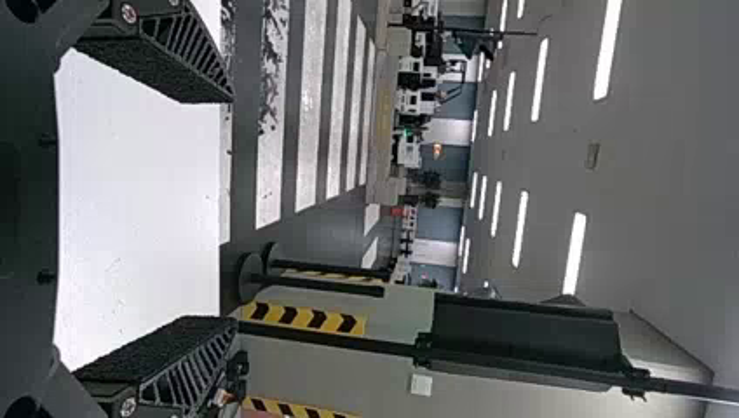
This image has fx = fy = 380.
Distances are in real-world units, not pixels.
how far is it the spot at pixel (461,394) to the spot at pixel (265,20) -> 257 centimeters
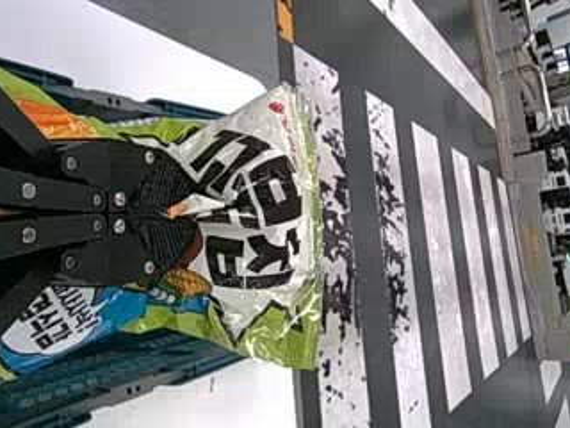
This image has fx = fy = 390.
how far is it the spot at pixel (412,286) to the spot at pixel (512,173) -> 403 centimeters
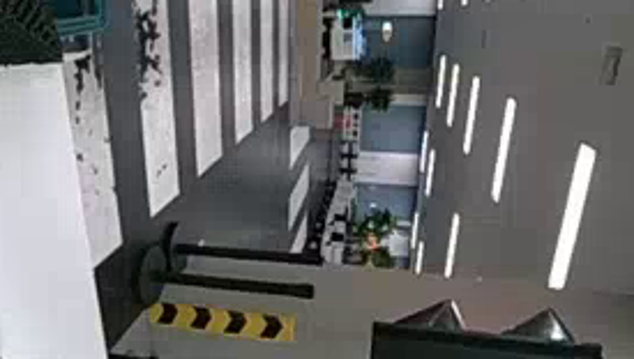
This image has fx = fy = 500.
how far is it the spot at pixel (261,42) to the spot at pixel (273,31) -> 58 centimeters
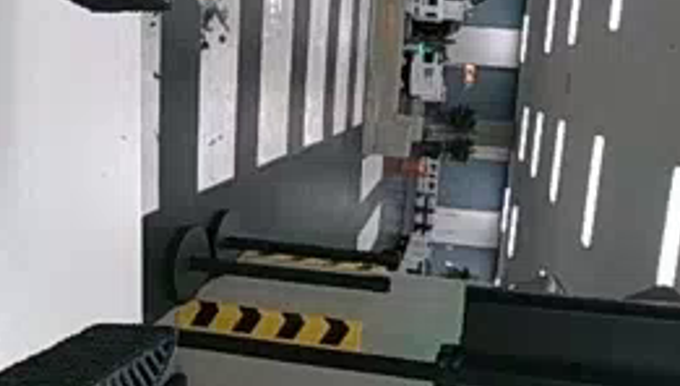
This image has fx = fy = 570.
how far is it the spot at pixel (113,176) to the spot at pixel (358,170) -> 599 centimeters
